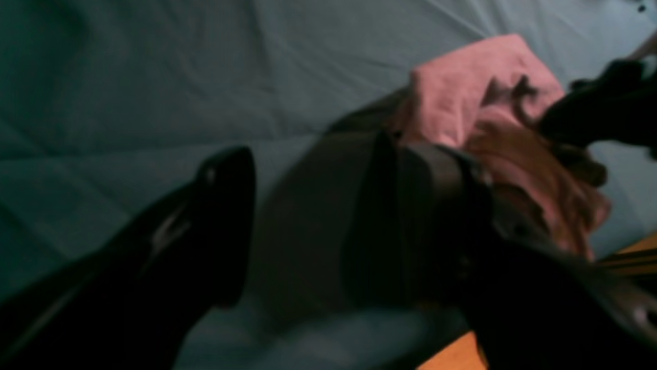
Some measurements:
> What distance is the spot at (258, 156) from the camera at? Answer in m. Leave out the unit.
0.257
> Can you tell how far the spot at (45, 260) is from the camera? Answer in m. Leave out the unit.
0.194
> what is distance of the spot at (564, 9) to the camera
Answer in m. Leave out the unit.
0.473
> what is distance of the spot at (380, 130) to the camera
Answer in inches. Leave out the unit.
11.9
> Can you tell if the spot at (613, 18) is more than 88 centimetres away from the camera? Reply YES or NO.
NO
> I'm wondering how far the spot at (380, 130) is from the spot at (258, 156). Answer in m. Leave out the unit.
0.103
